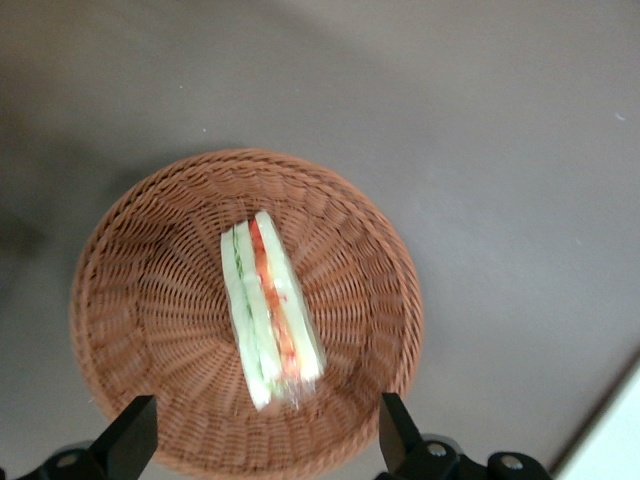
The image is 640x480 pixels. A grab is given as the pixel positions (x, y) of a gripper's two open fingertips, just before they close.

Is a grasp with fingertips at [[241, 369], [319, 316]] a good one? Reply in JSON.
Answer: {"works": true}

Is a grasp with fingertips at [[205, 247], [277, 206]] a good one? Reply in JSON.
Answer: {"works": false, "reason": "slips"}

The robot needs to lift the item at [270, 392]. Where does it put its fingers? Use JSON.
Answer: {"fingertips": [[231, 348], [314, 310]]}

